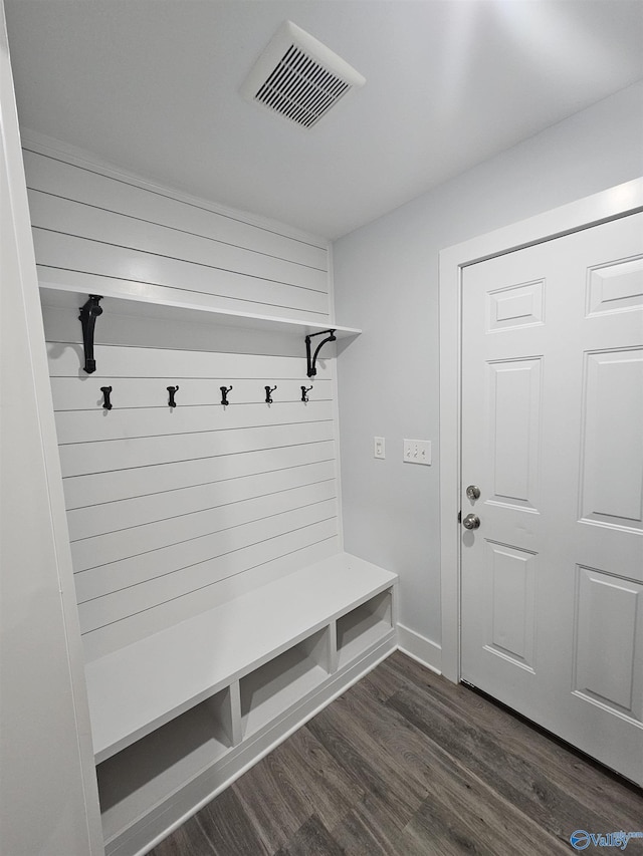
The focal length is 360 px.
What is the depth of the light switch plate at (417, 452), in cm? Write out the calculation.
Opposite edges: (403, 452), (431, 452)
Physical span ≈ 14.8 cm
Apparent span = 431 − 403 = 28 px
Distance = focal length × physical span ÷ apparent span = 360 × 14.8 ÷ 28 = 190.3 cm
